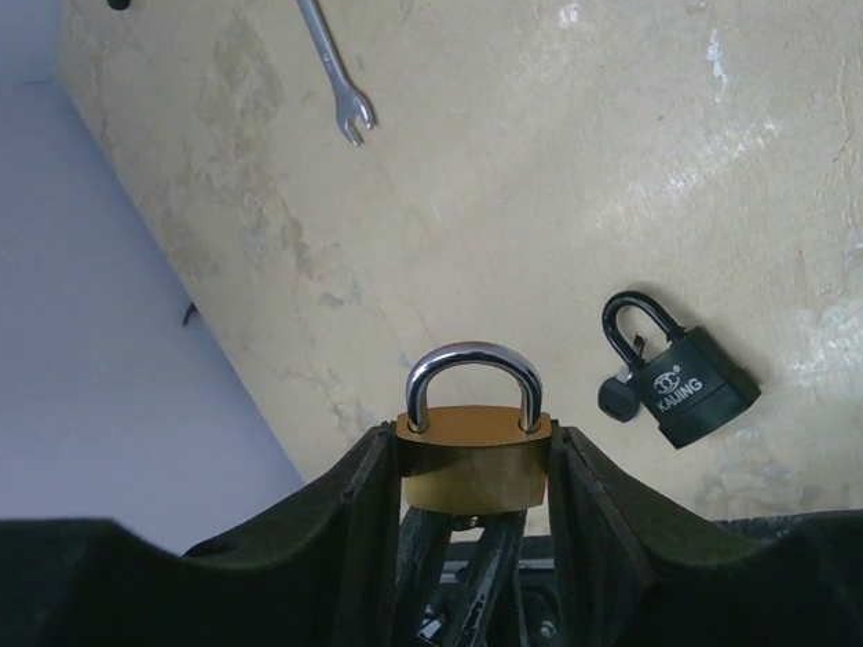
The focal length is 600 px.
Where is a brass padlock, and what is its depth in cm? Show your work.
Pixel: (472, 448)
Opposite edges: (397, 428), (551, 428)
Size in the image = 551 - 397 = 154 px
Physical size: about 3.8 cm
Distance from the camera = focal length * physical size / size in the image = 600 * 3.8 / 154 = 14.8 cm
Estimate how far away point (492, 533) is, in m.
0.155
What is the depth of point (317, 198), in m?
0.490
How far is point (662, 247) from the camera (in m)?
0.315
